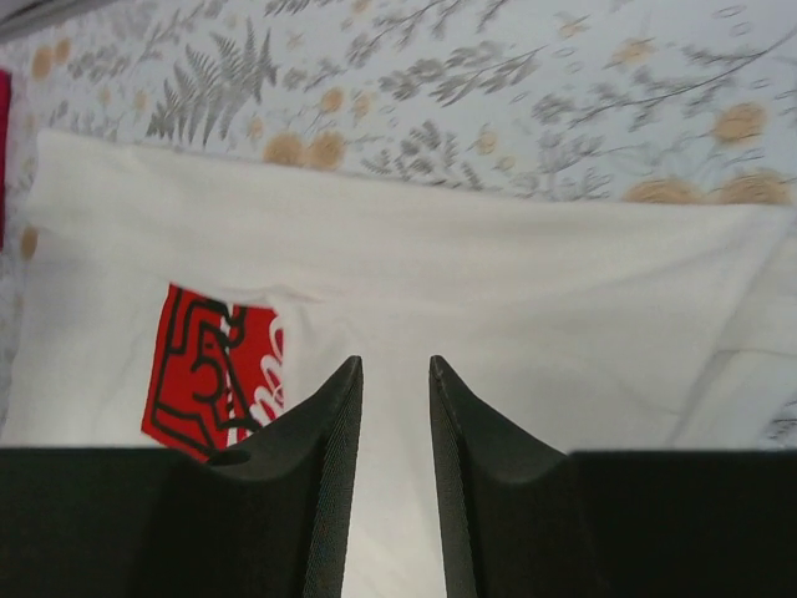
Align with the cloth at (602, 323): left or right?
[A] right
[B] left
A
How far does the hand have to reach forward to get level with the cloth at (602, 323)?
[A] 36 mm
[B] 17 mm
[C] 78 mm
C
